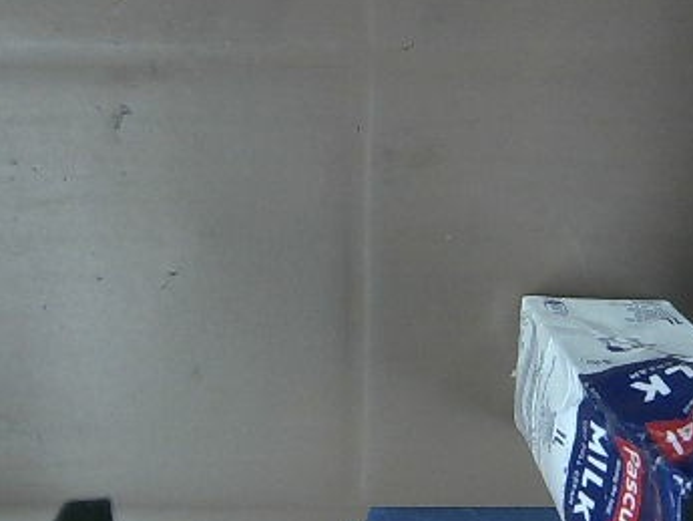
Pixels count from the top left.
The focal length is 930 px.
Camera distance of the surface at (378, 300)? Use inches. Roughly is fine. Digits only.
19
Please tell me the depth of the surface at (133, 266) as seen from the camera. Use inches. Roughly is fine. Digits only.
18
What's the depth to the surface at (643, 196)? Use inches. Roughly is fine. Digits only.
18
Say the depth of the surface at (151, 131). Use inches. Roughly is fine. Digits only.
18
